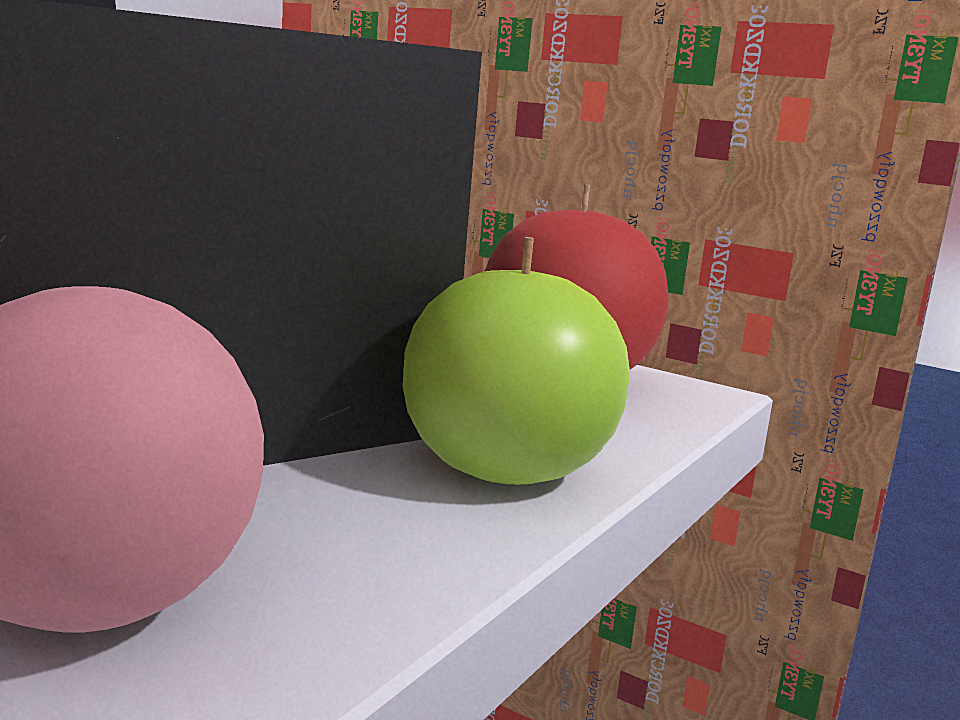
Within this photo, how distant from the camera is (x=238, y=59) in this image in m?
0.240

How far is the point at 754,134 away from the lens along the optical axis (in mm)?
715

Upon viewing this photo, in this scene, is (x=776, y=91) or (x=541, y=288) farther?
(x=776, y=91)

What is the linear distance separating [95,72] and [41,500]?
11.3cm

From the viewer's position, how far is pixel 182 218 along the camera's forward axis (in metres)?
0.243

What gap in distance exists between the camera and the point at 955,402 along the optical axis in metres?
3.840

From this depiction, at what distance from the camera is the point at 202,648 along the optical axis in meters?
0.187

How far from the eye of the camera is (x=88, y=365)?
163mm

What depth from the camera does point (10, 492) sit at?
0.511ft

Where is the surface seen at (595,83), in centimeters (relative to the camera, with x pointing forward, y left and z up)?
(77.5, -9.4, 22.4)

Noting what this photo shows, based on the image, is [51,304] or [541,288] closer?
[51,304]

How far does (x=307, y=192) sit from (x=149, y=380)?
0.107m

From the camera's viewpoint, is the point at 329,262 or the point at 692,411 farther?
the point at 692,411

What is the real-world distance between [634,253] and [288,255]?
0.462 ft

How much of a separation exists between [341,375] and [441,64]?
9.5 centimetres

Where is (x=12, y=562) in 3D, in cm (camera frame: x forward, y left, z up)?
(15.9, 7.8, -3.4)

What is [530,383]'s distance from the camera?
246 mm
